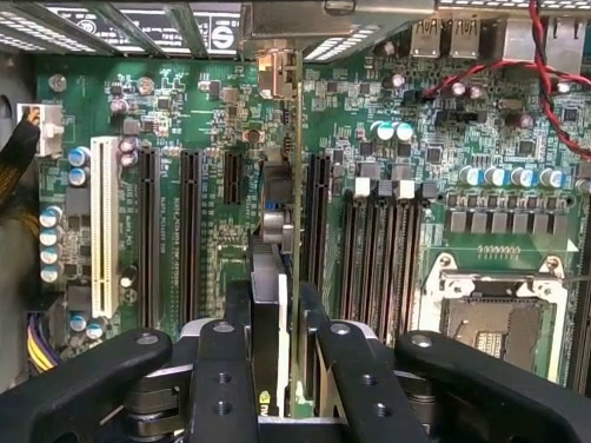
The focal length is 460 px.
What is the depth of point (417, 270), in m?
0.231
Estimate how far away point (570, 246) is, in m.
0.235
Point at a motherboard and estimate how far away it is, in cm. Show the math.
Position in the image: (446, 204)
Opposite edges: (40, 195), (586, 224)
Size in the image = √((586 − 40)² + (224 − 195)²) = 547 px
Physical size ≈ 27.7 cm
Distance = focal length × physical size / size in the image = 460 × 27.7 / 547 = 23.3 cm
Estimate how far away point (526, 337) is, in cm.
23.9
